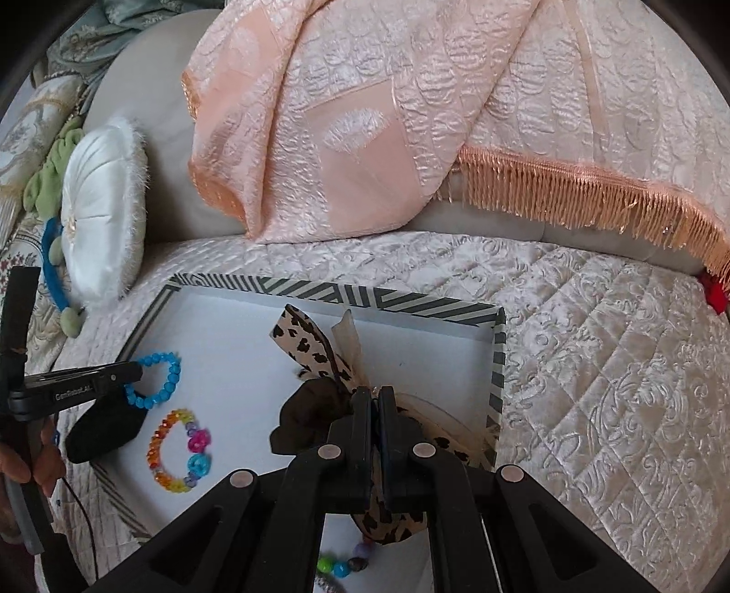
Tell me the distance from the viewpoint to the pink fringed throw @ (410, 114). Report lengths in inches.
6.5 inches from the camera.
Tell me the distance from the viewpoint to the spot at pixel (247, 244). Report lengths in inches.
13.5 inches from the camera.
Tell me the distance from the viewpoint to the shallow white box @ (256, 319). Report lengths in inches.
9.1 inches from the camera.
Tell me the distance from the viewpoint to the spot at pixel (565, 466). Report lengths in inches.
4.6 inches from the camera.
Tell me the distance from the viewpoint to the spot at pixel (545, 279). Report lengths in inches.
7.8 inches from the camera.
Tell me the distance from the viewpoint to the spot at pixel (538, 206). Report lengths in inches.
7.3 inches from the camera.
